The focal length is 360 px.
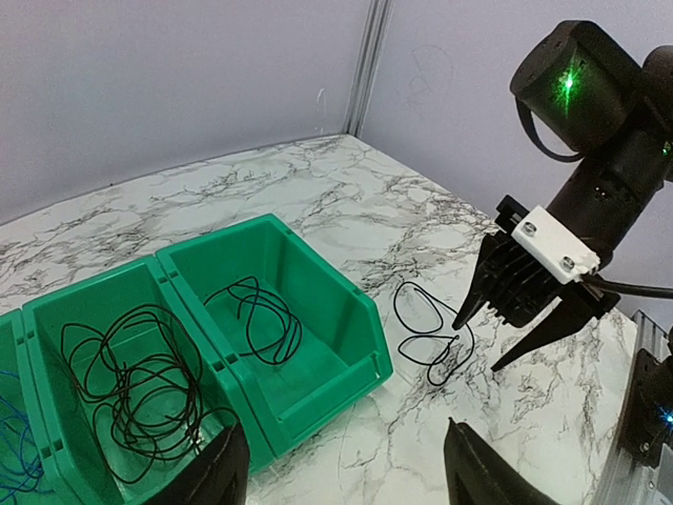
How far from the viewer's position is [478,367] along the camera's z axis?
0.335 metres

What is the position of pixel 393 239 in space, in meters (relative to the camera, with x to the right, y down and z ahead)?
(0.069, -0.027, 0.479)

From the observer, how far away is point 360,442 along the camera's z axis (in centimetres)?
25.7

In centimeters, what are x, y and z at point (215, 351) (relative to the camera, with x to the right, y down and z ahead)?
(-8.0, 5.8, 20.9)

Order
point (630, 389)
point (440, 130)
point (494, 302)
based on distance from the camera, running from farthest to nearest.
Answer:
1. point (440, 130)
2. point (630, 389)
3. point (494, 302)

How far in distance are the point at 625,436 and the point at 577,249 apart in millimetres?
315

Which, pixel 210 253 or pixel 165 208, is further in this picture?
pixel 165 208

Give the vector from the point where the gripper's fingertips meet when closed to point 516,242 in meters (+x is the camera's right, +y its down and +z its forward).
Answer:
(0.080, -0.061, 0.058)

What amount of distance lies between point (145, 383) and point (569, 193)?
0.348m

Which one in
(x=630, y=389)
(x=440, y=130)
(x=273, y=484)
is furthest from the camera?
(x=440, y=130)

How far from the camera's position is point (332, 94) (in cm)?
71.4

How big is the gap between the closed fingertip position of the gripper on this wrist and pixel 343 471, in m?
0.178

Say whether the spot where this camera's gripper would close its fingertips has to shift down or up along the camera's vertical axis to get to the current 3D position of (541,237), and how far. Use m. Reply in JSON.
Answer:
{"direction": "up", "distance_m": 0.064}

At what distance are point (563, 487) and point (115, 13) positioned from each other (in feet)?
2.471

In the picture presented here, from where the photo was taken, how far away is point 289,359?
0.303 meters

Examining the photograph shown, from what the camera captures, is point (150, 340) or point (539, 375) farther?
point (539, 375)

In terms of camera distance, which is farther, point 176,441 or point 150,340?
point 150,340

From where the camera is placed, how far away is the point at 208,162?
559 millimetres

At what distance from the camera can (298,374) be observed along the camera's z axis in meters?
0.294

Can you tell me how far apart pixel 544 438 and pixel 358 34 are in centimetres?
76.9

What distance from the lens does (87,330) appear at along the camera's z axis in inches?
9.23

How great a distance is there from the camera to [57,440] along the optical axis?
0.441 feet

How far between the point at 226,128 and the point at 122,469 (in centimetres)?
55.9

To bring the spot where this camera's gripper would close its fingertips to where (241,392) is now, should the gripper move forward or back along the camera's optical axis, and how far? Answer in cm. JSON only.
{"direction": "forward", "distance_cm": 10.3}

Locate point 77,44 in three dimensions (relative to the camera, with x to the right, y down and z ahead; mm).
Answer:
(-356, -288, 323)

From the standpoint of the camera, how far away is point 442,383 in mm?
313

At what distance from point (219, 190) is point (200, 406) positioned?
334 mm
